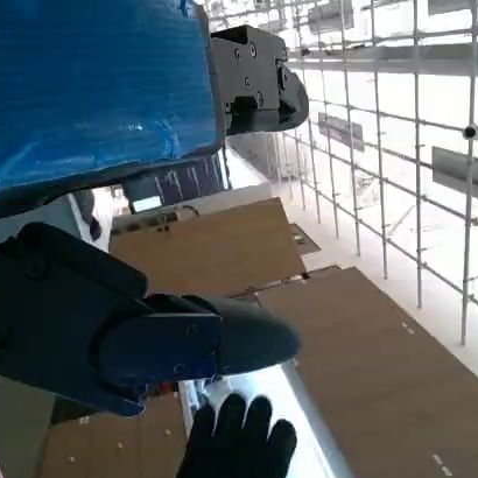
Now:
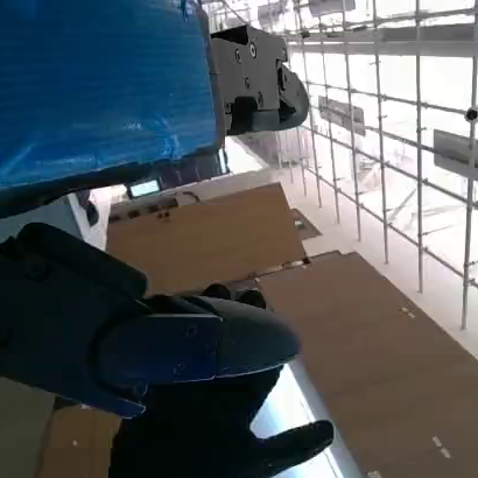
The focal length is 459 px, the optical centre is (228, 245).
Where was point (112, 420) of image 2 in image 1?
[110, 435]
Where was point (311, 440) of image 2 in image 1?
moved
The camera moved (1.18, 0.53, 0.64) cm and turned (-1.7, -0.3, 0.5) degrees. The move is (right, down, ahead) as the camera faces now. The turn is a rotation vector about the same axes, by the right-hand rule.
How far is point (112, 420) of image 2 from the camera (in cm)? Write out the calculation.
In image 1: (110, 435)
Lens distortion: small
With the camera's turn undone = (110, 435) rotated by (1.7, 0.3, -0.5) degrees = (116, 420)
Disparity in x = 116 - 112 = 4 px, too small to triangulate
Depth by eye ≈ 206.7 cm
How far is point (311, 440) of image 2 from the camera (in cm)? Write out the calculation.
In image 1: it moved, so can't triangulate
Depth by eye ≈ 28.3 cm
